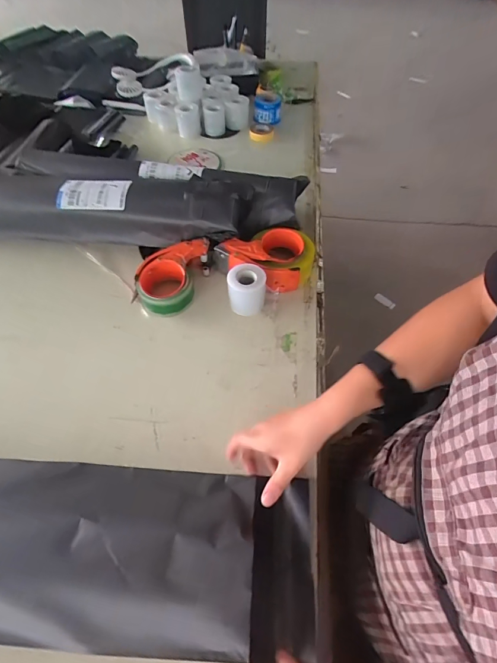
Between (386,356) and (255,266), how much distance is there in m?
0.291

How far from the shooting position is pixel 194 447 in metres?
0.495

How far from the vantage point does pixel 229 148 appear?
37.81 inches

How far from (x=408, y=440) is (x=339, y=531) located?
0.175 meters

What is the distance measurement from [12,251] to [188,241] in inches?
14.22

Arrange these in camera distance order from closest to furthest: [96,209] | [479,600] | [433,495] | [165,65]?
[479,600] → [433,495] → [96,209] → [165,65]

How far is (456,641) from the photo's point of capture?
0.966ft

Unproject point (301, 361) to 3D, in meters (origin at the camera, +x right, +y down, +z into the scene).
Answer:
(0.087, 0.048, 0.577)

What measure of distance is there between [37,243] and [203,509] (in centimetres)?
60.0

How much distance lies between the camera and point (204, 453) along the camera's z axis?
489 mm

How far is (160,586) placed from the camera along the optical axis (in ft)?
1.180

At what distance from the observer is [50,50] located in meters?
1.261

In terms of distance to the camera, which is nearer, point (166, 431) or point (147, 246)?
point (166, 431)

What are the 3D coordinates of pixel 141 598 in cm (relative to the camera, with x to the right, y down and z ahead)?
(-10.7, 26.6, 35.6)

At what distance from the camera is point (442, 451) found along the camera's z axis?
0.284 meters

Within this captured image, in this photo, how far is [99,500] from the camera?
0.422 meters

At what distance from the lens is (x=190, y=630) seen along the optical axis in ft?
1.149

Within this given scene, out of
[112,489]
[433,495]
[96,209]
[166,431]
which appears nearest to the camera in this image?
[433,495]

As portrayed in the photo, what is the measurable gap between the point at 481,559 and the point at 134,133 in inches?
50.44

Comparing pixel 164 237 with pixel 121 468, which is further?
pixel 164 237

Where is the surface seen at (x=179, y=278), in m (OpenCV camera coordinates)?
(-0.129, -0.100, 0.655)

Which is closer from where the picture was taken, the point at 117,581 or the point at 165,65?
the point at 117,581

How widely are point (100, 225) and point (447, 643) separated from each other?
745 millimetres
